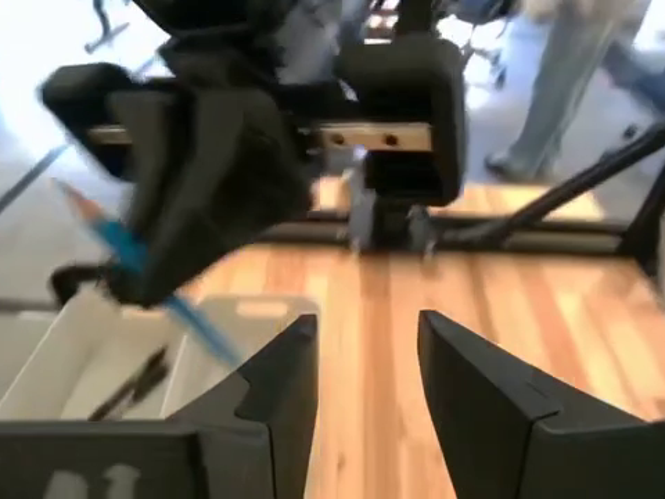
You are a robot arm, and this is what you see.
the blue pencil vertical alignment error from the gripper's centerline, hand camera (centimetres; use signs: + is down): -0.6
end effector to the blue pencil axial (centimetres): 4.1
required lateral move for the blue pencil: left
